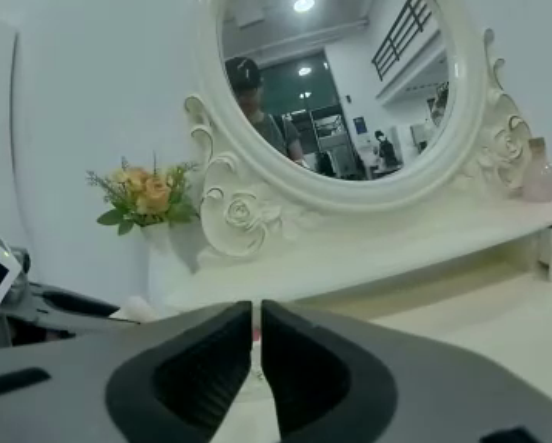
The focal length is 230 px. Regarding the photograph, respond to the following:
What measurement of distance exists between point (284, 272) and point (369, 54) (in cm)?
42.3

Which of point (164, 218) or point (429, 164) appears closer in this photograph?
point (429, 164)

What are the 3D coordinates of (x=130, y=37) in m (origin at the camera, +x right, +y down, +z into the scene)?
(-0.347, -0.433, 0.390)

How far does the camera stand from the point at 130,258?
499 mm

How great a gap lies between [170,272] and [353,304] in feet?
1.067

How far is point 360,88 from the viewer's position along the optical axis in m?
0.379

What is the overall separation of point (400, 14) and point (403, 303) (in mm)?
538

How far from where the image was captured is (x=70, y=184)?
1.607 ft

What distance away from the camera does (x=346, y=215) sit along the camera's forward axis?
0.385 m

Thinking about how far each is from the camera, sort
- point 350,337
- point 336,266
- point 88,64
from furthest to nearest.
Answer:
1. point 88,64
2. point 336,266
3. point 350,337

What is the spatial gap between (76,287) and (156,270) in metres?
0.417

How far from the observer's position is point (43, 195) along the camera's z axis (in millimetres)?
513

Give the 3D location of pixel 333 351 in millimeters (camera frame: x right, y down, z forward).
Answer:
(19, 41, 70)

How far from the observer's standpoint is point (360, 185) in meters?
0.363

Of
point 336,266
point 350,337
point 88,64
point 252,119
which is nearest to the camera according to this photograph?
point 350,337

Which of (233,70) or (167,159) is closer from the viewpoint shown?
(233,70)

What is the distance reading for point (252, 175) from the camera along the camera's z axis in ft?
1.275

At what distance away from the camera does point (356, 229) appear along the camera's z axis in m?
0.388

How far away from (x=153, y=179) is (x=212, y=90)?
7.34 inches

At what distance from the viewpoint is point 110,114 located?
43.6 centimetres

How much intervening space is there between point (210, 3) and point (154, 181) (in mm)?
363

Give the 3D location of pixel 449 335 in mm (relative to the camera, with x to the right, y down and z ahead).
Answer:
(211, 144, 243)

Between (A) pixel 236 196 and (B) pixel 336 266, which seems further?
(A) pixel 236 196
